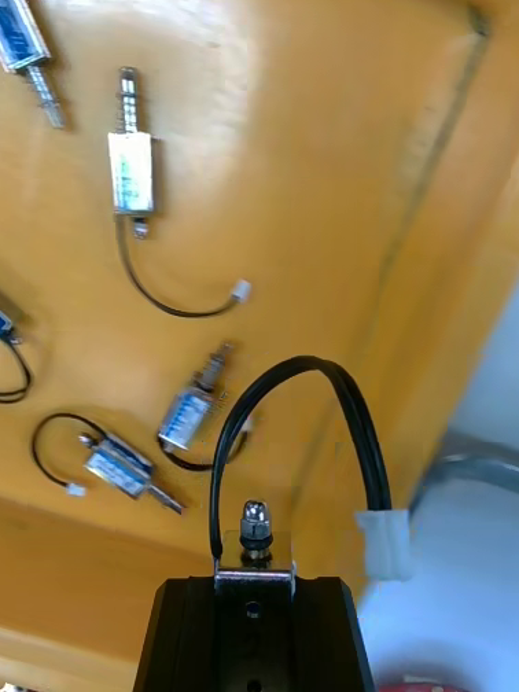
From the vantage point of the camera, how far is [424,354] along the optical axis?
172mm

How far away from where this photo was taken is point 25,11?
187 mm

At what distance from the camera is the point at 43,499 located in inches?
10.61

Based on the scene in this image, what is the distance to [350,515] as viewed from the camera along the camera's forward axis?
193 millimetres

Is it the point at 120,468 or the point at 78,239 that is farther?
the point at 120,468

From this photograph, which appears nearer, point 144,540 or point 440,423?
point 440,423

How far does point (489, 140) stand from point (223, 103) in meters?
0.098

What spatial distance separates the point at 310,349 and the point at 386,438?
6.7 centimetres

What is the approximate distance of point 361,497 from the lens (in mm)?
189

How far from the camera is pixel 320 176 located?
0.215m

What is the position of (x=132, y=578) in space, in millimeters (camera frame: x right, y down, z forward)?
(-60, 110, 255)

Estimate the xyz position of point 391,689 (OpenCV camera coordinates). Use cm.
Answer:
(7.0, 18.1, 28.3)

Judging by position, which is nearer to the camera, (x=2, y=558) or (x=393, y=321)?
(x=393, y=321)

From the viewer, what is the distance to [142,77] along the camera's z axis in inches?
8.02

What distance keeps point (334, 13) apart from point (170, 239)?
0.105 meters

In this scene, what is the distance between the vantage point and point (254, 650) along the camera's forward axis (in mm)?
97

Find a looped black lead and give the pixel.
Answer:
[298,364]

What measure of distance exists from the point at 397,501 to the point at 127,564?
14.4 centimetres
